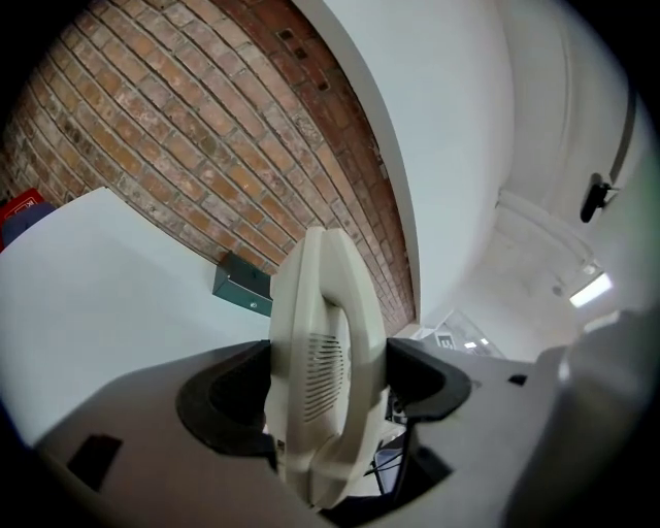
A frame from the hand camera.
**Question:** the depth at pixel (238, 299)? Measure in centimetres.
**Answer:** About 42.2 cm.

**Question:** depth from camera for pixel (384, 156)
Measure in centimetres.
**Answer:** About 46.0 cm.

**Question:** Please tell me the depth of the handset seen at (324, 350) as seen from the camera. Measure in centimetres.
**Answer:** About 9.9 cm.

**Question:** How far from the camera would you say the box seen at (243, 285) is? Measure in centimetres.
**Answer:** About 42.1 cm.

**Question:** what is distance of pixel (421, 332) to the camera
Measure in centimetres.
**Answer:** About 244.1 cm.

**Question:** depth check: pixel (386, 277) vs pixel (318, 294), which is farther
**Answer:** Pixel (386, 277).

